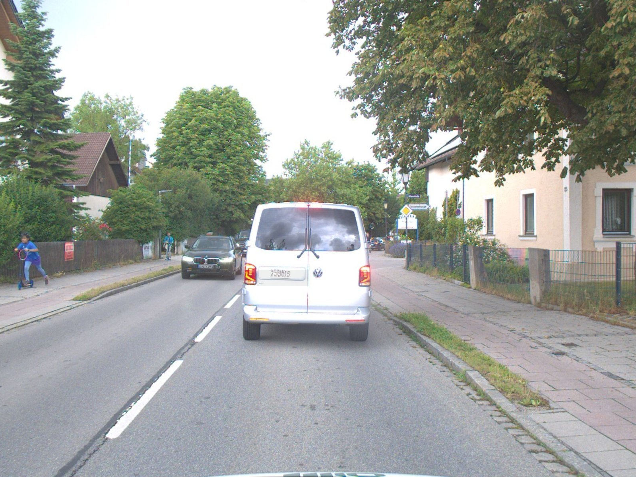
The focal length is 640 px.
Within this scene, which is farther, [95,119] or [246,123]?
[246,123]

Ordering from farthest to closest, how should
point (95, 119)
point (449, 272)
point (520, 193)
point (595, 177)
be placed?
point (95, 119) > point (520, 193) > point (449, 272) > point (595, 177)

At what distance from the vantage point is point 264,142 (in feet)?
199

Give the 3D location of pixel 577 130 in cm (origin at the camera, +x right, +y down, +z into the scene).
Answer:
(383, -151, 956)

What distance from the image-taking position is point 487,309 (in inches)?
503

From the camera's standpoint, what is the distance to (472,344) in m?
8.24

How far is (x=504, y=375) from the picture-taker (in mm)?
6655

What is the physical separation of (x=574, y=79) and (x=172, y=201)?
3160 cm

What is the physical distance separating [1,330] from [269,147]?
5198 cm

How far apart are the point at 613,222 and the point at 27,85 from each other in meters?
20.4

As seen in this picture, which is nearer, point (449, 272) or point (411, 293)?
point (411, 293)

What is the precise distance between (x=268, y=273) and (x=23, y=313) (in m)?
6.10

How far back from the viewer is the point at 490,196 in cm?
2606

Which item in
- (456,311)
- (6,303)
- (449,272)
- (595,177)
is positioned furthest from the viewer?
(449,272)

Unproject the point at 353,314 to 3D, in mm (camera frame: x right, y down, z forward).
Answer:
(478, 986, 8728)

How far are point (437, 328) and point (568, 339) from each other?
5.90ft

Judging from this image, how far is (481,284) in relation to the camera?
1746cm

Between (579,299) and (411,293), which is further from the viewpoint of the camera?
(411,293)

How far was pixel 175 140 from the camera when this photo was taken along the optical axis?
2231 inches

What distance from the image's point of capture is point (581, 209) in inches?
768

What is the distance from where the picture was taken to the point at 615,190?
64.8 ft

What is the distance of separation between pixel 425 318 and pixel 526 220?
13.5 metres

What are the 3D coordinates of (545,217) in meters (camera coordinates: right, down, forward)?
(7.44, -0.65, 21.19)
